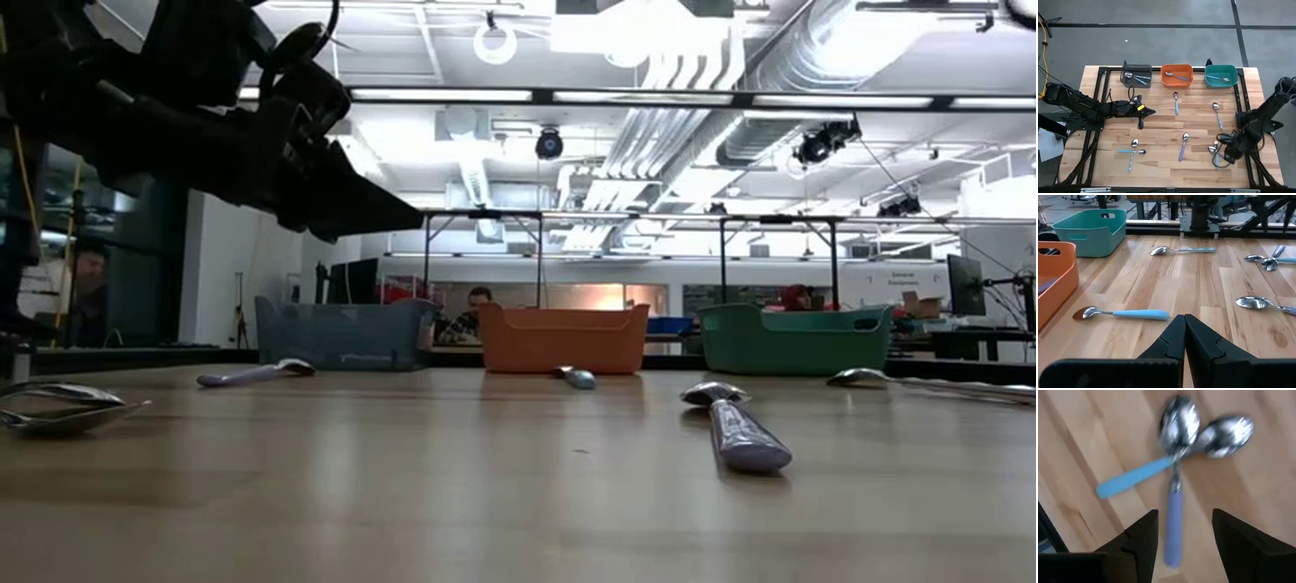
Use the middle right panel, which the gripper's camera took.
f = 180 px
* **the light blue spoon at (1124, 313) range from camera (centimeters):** 28.2
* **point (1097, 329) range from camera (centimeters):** 26.7
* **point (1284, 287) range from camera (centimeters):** 34.2
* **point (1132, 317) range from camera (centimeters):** 28.2
